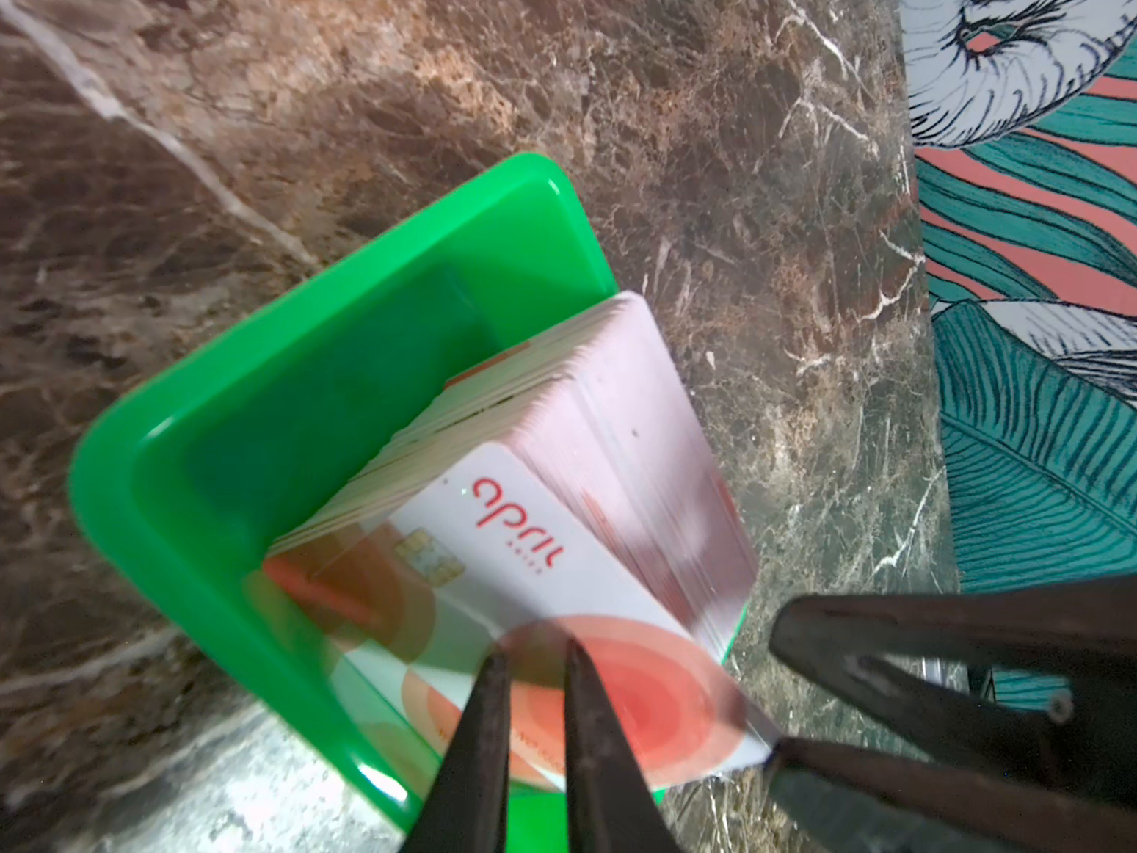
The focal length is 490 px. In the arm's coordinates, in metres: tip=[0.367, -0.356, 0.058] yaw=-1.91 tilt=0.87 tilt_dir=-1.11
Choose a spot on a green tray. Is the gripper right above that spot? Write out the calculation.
Green tray: pixel (249, 423)
Spot straight below the gripper: (532, 679)
Offset right in the image: about -0.045 m
Offset up in the image: about 0.047 m
Image right, in the arm's axes = (cos(yaw), sin(yaw)) = (cos(-1.91), sin(-1.91)) = (-0.333, -0.943)
Image up, in the arm's axes = (-sin(yaw), cos(yaw)) = (0.943, -0.333)
Move = offset right * image right + offset up * image up = -0.045 * (-0.333, -0.943) + 0.047 * (0.943, -0.333) = (0.059, 0.027) m
Goal = tip + move = (0.367, -0.356) + (0.059, 0.027) = (0.426, -0.329) m
Length of the move = sqrt(0.059^2 + 0.027^2) = 0.065 m
Lined up (within 0.02 m)? 0.065 >= 0.02, so no
